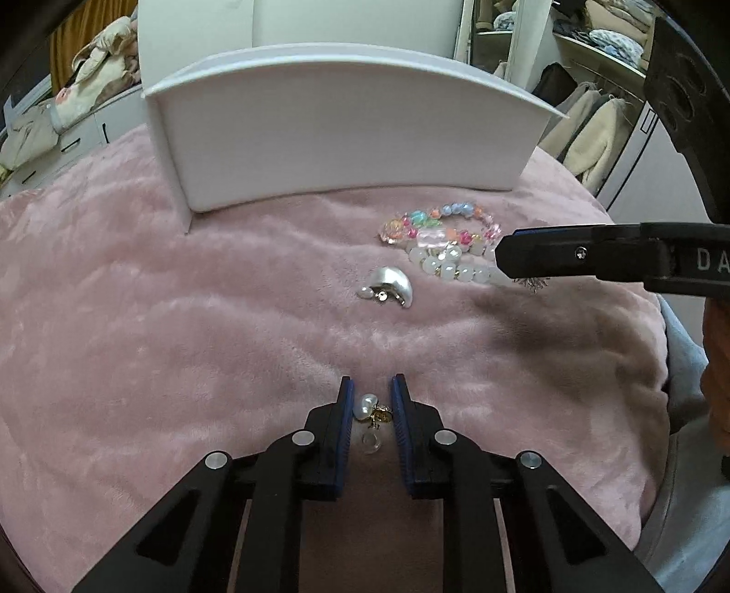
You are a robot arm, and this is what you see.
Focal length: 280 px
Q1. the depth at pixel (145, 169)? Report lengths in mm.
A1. 200 millimeters.

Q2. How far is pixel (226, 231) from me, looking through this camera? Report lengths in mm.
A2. 166 millimeters.

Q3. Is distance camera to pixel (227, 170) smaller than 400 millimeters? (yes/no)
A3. Yes.

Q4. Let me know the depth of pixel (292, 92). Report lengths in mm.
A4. 121 millimeters.

